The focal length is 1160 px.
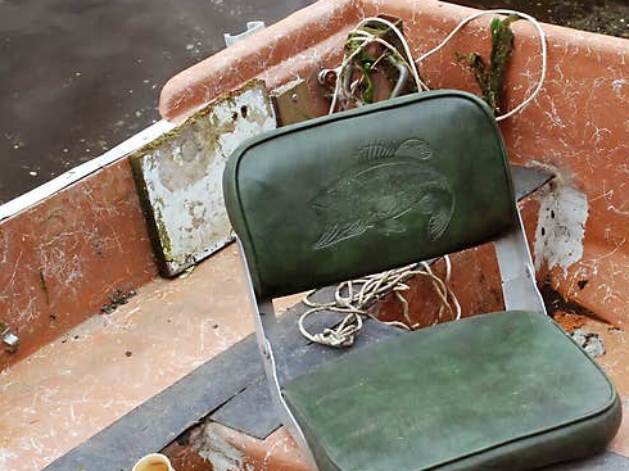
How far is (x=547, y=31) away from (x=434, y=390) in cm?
129

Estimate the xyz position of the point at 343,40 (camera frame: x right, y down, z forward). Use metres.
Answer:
(0.08, -0.53, 3.19)

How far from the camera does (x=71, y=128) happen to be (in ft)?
17.7

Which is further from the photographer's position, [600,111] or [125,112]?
[125,112]

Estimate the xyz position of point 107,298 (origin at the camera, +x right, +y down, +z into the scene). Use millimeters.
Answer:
(-490, 150, 2801)

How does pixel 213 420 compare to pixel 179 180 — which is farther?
pixel 179 180

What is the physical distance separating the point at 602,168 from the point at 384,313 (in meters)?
0.69

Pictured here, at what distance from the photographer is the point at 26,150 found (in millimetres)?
5297

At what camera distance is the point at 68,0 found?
6464mm

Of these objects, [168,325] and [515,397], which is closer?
[515,397]

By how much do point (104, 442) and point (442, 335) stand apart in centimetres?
69

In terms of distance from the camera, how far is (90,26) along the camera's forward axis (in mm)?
6239

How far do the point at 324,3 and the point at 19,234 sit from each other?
1111 mm

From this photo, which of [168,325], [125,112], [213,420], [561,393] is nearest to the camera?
[561,393]

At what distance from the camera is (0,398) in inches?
100.0

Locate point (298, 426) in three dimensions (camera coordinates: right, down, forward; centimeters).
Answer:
(-3, 34, 204)

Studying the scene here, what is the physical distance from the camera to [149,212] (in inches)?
110

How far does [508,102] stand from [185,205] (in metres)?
0.90

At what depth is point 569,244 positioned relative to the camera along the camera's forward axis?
3.09 meters

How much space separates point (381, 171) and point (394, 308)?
2.57 feet

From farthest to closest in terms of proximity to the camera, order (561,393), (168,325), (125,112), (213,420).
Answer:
(125,112) → (168,325) → (213,420) → (561,393)

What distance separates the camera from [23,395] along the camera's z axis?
2.54m

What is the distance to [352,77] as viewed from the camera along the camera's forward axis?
10.3 ft
